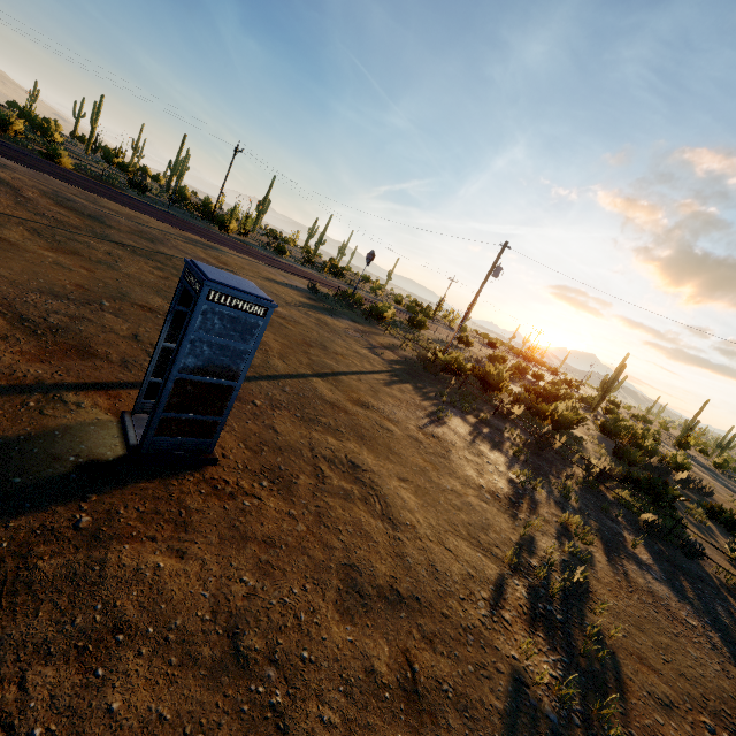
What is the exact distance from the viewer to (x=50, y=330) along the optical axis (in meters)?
7.03

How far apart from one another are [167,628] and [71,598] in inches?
33.6

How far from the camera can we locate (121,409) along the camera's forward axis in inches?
231

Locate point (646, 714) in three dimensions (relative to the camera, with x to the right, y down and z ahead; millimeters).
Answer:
(3910, 4862, 5160)

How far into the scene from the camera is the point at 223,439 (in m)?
6.41

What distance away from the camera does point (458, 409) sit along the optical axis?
1630 cm

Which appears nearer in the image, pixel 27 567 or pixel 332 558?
pixel 27 567

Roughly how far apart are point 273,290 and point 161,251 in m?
5.78

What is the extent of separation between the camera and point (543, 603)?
643cm

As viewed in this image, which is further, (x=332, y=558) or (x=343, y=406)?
(x=343, y=406)

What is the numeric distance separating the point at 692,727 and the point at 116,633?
309 inches

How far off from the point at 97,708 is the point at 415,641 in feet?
10.7

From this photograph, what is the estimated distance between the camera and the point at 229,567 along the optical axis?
4.22m

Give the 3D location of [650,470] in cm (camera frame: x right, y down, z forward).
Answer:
(1852, 675, 2414)

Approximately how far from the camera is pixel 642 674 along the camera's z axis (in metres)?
5.92

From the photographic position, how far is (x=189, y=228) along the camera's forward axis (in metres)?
27.4

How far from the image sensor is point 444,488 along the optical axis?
28.7ft

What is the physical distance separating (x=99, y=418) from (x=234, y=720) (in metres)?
4.36

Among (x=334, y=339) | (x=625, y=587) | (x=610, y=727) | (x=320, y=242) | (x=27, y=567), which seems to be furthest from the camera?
(x=320, y=242)

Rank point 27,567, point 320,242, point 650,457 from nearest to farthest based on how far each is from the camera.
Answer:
point 27,567 < point 650,457 < point 320,242

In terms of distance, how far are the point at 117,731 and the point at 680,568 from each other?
14.5m

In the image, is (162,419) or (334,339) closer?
(162,419)

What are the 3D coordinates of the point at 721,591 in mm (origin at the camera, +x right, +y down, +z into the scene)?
(10570, 6686, 11000)
